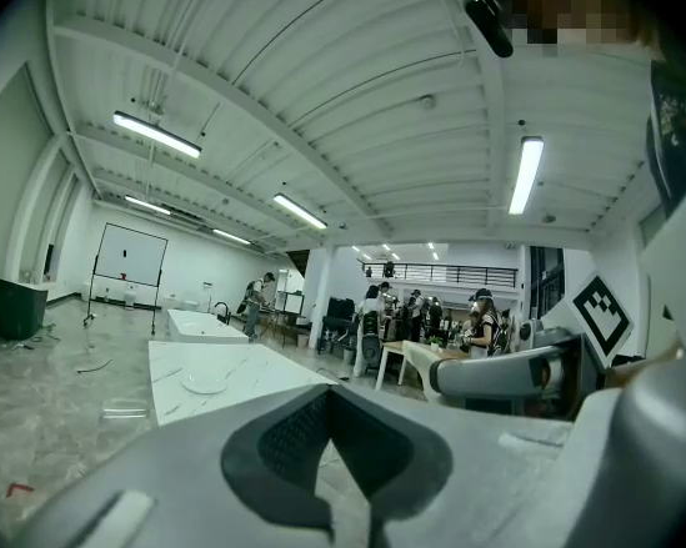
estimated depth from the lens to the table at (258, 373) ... 0.71m
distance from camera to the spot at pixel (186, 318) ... 2.03m
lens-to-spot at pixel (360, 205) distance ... 2.99m
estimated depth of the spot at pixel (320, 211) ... 3.75m
